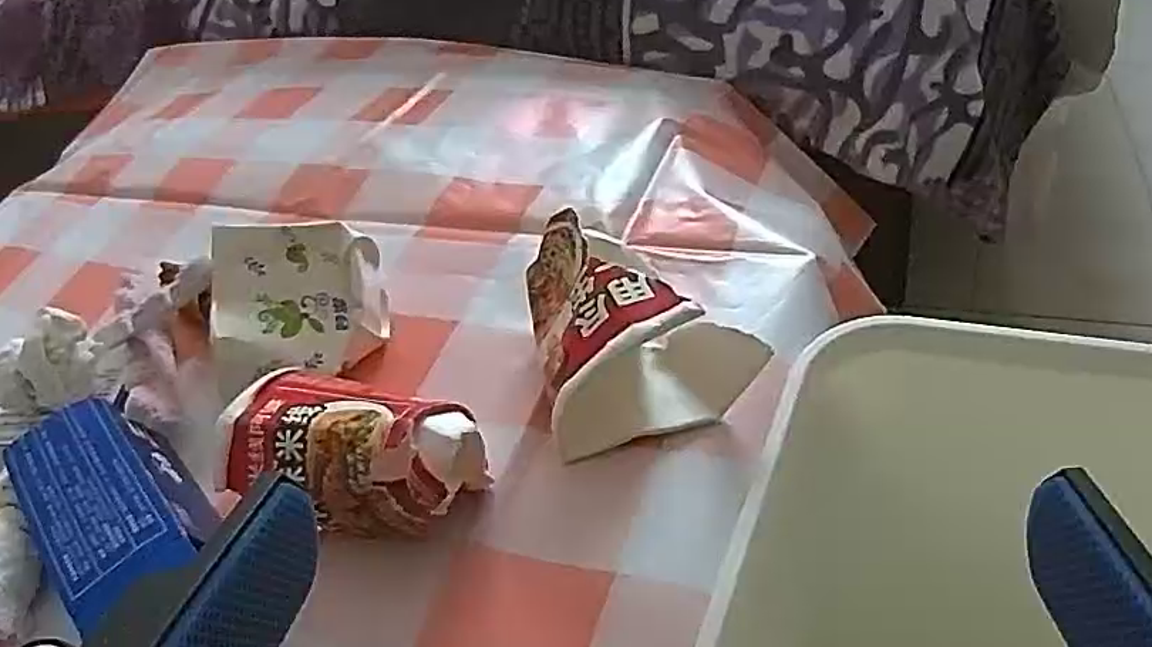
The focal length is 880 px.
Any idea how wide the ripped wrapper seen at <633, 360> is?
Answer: The ripped wrapper seen at <633, 360>: about 3.4 inches.
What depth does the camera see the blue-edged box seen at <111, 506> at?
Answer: Somewhere near 10.5 inches.
